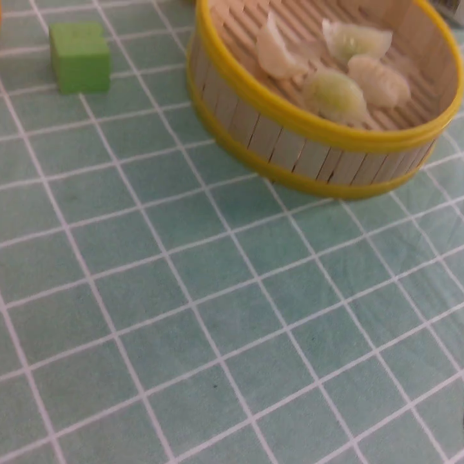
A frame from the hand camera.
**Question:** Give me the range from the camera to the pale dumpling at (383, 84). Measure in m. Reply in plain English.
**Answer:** From the lens, the pale dumpling at (383, 84) is about 0.472m away.

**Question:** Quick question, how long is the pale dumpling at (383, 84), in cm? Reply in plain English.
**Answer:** The physical length of the pale dumpling at (383, 84) comes to roughly 5.1cm.

